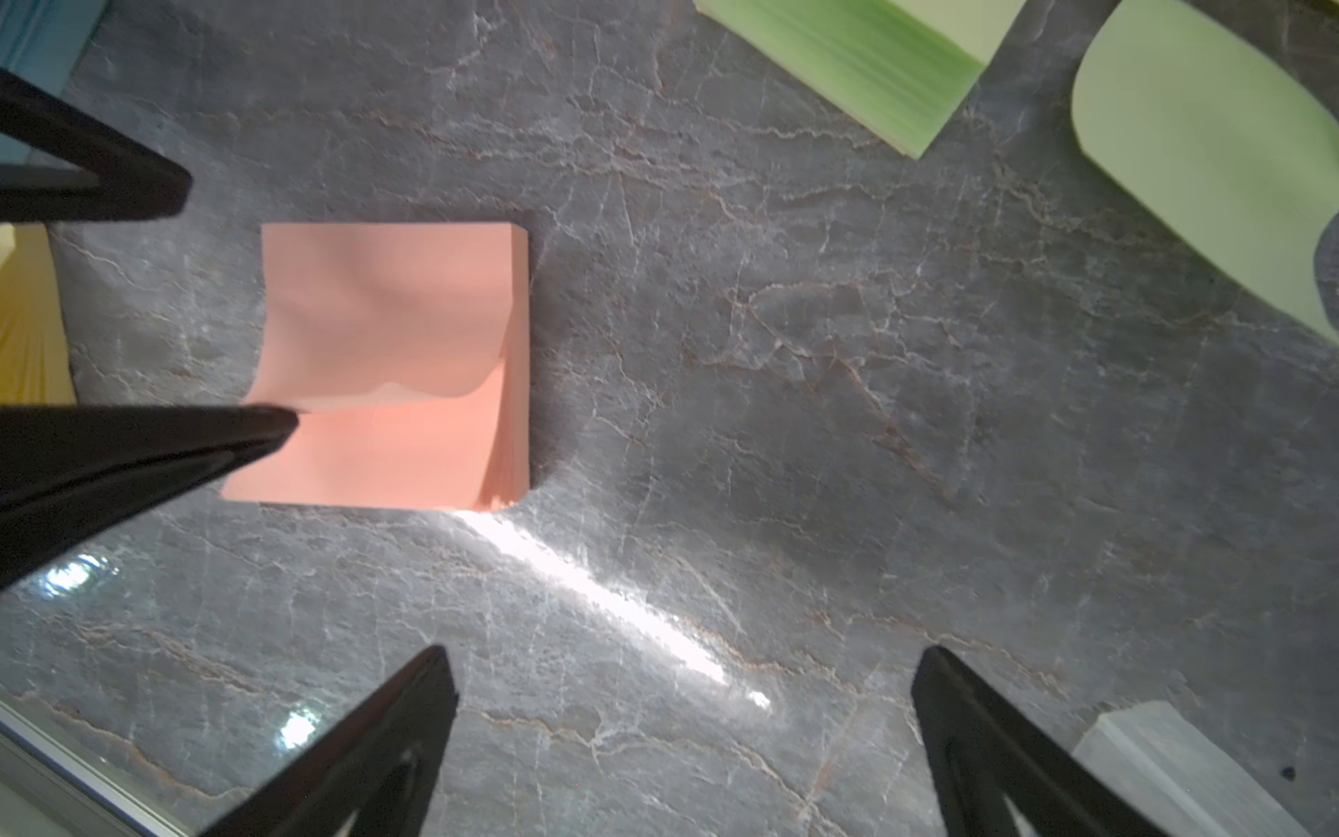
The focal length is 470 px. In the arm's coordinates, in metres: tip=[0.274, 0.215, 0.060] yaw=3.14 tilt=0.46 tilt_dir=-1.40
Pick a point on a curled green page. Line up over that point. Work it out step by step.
Curled green page: pixel (895, 59)
Where the gripper would land: (698, 577)
Error right in the picture ≈ 0.048 m
Error up in the picture ≈ 0.128 m
Picture right, in the arm's axes = (cos(yaw), sin(yaw)) = (cos(3.14), sin(3.14)) = (-1.000, 0.002)
Picture up, in the arm's axes = (-sin(yaw), cos(yaw)) = (-0.002, -1.000)
Move = error right × picture right + error up × picture up = 0.048 × (-1.000, 0.002) + 0.128 × (-0.002, -1.000) = (-0.048, -0.128) m
Goal = tip + move = (0.274, 0.215) + (-0.048, -0.128) = (0.226, 0.087) m
Distance to move = √((-0.048)² + (-0.128)²) = 0.137 m
Lined up before the move (within 0.02 m)? 0.137 ≥ 0.02, so no
